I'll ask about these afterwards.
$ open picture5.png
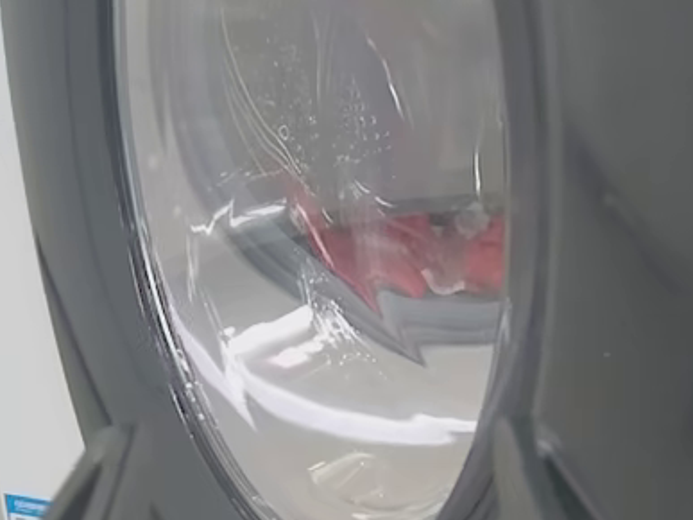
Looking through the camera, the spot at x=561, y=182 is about 126 mm away.
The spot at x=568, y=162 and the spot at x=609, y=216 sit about 10 mm from each other.
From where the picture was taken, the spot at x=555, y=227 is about 128 mm away.
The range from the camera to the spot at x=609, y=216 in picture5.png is 118 mm.
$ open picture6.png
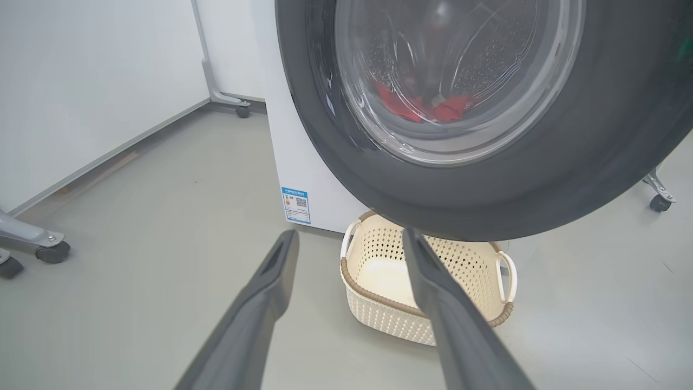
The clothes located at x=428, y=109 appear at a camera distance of 477 mm.
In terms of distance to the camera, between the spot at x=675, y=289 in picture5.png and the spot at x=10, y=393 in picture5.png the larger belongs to the spot at x=10, y=393 in picture5.png.
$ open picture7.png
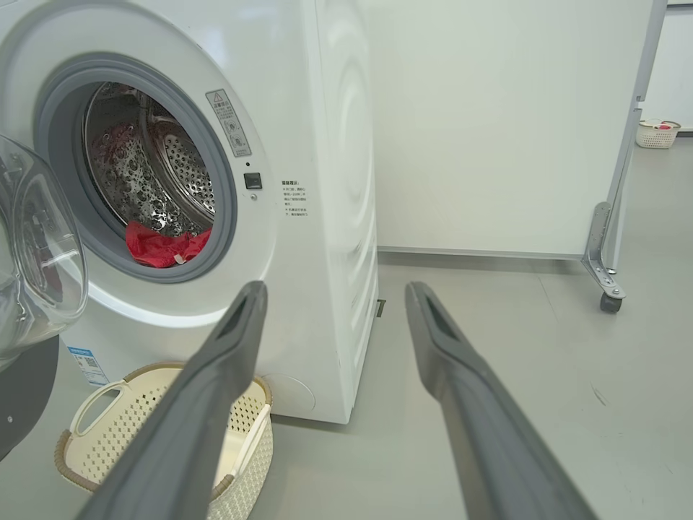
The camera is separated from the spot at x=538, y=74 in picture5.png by 128 mm.
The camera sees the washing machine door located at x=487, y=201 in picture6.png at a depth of 385 mm.
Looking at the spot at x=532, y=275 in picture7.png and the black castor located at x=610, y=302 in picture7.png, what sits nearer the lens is the black castor located at x=610, y=302 in picture7.png.
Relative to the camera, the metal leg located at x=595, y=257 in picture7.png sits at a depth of 966 mm.
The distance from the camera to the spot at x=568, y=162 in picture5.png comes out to 124 mm.
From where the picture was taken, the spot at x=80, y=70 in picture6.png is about 656 mm away.
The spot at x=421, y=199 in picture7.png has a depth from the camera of 984 mm.
